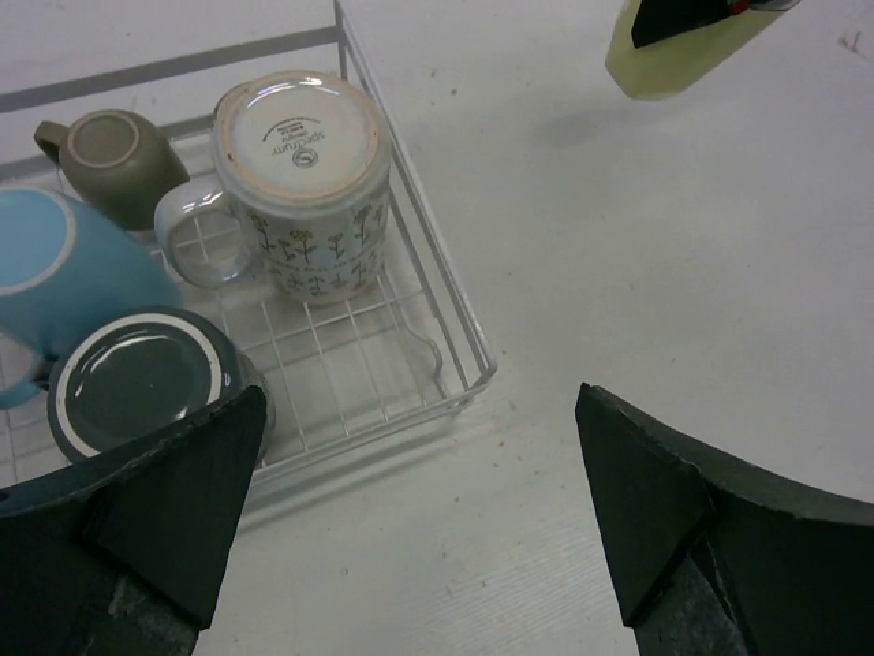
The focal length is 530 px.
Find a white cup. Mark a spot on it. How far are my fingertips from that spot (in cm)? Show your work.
Where the fingertips would meet: pixel (416, 420), depth ≈ 14.8 cm
White cup: pixel (301, 151), depth ≈ 25.5 cm
Forward = object depth − fingertip depth = 25.5 − 14.8 = 10.7 cm
Right of the fingertips ≈ -6.1 cm
Down from the fingertips ≈ -11.2 cm
Total distance = √(forward² + right² + down²) = √(10.7² + (-6.1)² + (-11.2)²) = 16.6 cm
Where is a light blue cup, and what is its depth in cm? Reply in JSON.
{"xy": [55, 274], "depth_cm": 23.7}
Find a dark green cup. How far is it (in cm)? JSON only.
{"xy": [137, 383], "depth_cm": 24.1}
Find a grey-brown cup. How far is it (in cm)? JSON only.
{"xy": [116, 157], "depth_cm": 31.0}
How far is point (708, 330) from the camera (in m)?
0.429
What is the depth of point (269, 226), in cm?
25.8
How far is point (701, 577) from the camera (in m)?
0.064
